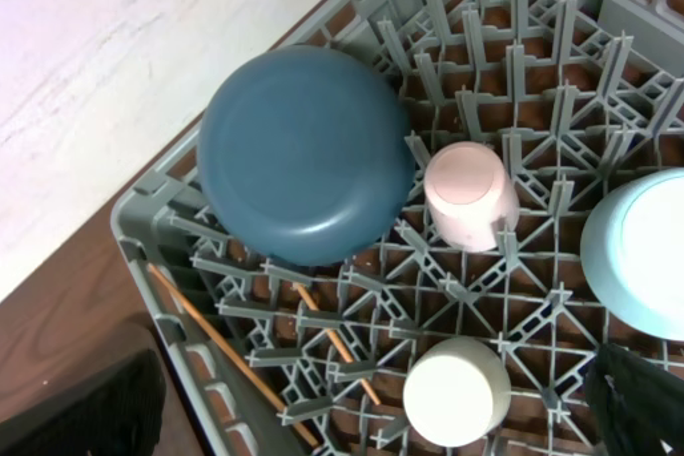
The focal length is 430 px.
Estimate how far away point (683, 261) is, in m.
0.26
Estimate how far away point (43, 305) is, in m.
0.56
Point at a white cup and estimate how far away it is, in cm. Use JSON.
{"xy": [457, 396], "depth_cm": 27.2}
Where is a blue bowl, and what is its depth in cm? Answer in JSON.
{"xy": [306, 161], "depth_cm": 35.2}
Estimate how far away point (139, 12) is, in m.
0.43
